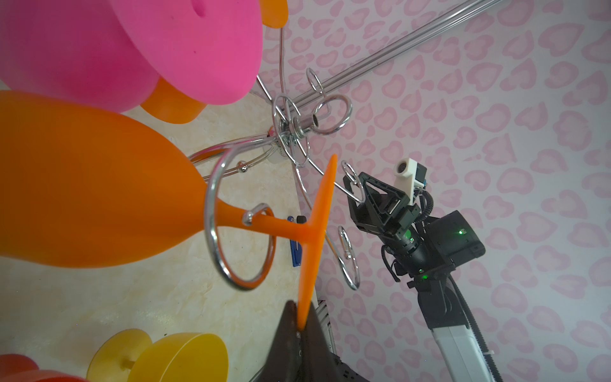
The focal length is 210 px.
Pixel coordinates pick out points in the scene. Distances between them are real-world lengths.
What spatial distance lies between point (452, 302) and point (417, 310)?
0.411 meters

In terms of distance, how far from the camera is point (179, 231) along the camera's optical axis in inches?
4.09

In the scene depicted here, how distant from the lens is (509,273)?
56.9 centimetres

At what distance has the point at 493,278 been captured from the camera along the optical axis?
585mm

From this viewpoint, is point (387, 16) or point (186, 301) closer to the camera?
point (186, 301)

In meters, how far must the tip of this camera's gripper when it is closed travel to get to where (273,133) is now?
0.118

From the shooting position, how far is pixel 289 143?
169 millimetres

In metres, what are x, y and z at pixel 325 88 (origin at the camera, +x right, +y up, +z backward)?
(0.106, 0.362, -0.803)

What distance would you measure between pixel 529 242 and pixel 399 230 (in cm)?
49.6

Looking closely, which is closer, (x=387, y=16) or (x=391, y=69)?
(x=387, y=16)

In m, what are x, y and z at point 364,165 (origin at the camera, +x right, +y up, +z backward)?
(0.239, 0.086, -0.758)

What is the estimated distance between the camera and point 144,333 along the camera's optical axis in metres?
0.321

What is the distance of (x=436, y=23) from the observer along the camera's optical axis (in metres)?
0.624

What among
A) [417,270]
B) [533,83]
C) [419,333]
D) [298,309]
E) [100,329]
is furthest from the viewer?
[419,333]

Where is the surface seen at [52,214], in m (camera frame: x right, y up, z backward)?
(-0.094, -0.008, -0.082)

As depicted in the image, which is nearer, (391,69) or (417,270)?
(417,270)

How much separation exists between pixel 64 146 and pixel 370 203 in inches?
12.85

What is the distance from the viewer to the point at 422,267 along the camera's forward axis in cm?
36.4

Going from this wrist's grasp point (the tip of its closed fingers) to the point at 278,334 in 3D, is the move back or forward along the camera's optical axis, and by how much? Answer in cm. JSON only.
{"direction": "back", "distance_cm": 2.1}

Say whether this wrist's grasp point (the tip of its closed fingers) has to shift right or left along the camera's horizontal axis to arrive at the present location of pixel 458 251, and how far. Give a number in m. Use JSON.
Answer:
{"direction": "right", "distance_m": 0.258}

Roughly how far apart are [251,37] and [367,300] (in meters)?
0.810

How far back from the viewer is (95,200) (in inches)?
3.40

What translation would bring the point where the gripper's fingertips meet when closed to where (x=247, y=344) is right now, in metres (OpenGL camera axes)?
(-0.109, -0.266, -0.378)

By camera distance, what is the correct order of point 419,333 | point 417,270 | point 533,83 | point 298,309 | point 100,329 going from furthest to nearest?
point 419,333
point 533,83
point 417,270
point 100,329
point 298,309

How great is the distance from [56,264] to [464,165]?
2.614ft

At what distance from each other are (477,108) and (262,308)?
2.547ft

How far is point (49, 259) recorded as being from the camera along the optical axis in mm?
89
